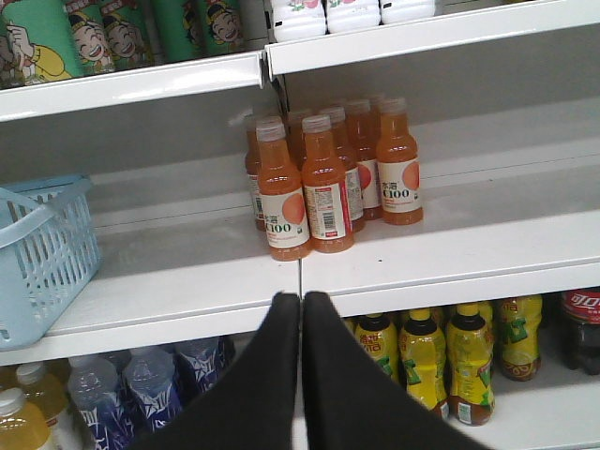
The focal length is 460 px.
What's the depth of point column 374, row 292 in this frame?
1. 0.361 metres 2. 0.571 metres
2. 0.571 metres
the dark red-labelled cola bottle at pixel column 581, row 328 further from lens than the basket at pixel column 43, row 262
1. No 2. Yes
2. Yes
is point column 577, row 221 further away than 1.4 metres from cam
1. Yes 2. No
2. No
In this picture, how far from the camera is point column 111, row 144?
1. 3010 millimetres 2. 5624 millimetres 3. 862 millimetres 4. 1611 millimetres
3. 862 millimetres
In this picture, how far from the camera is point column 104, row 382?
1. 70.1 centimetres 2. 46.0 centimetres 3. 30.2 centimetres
1. 70.1 centimetres
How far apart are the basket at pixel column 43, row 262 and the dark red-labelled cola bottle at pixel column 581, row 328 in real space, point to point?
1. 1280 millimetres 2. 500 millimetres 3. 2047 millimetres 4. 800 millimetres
4. 800 millimetres
